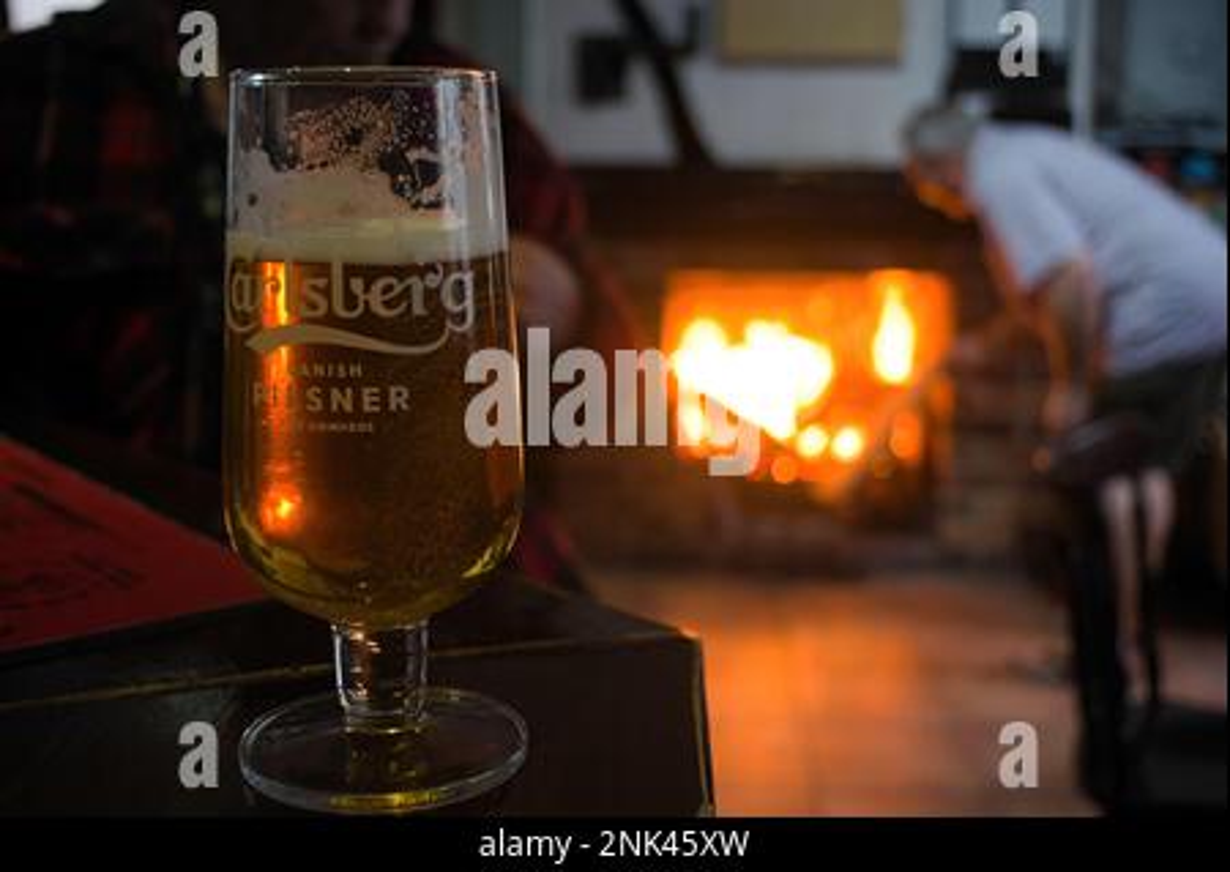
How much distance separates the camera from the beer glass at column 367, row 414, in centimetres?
around 62 centimetres
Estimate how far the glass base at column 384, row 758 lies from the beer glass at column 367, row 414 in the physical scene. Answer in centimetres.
around 9 centimetres
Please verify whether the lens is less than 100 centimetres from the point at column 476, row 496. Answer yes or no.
yes
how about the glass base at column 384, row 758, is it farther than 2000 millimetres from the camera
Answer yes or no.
no
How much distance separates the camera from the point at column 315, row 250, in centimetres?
around 62 centimetres
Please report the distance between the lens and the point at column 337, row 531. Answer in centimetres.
around 62 centimetres
